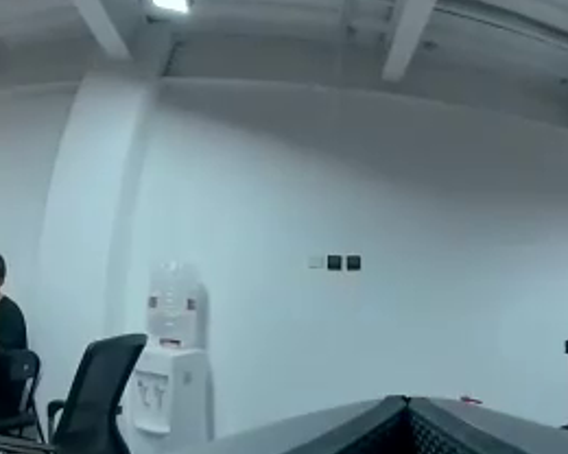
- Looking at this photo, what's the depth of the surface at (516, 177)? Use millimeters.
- I'd estimate 1870 mm.
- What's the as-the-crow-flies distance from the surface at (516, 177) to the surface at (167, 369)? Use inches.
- They're about 93.9 in apart.
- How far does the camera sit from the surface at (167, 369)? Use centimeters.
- Looks like 150.7 cm.
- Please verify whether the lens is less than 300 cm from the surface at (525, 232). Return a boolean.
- True
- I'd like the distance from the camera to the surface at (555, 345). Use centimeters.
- 159.5 cm, roughly.
